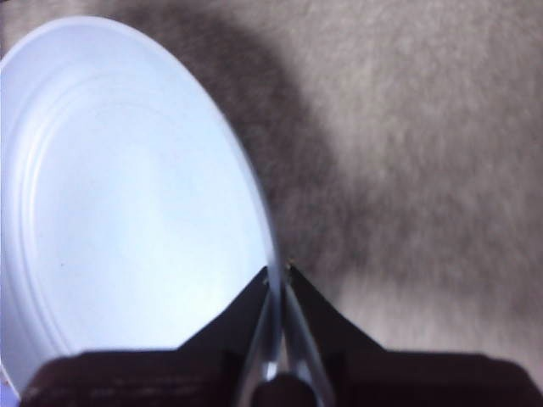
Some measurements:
Could you work out the distance between the point at [429, 298] and the blue plate at [119, 194]?
The distance is about 0.138m.
Of the point at [429, 298] and the point at [184, 164], which is a longer way from the camera?
The point at [184, 164] is more distant.
Tell me the distance from the viewpoint to the blue plate at [119, 194].
Its depth is about 0.177m.
Which has the larger depth value, the point at [272, 47] or the point at [477, 270]?
The point at [272, 47] is further.
